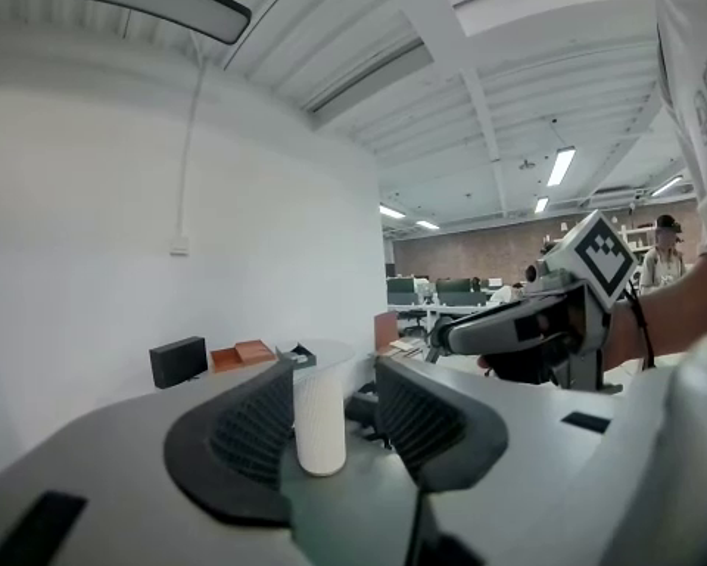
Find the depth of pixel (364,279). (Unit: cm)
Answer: Depth: 206.8 centimeters.
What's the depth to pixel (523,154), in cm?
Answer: Depth: 208.7 centimeters.
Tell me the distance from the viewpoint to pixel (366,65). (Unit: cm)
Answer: I'd say 113.8 centimeters.
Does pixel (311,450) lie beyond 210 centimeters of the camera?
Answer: No
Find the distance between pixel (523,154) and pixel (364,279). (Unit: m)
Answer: Around 2.478 meters.
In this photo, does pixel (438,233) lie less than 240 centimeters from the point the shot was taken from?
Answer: No
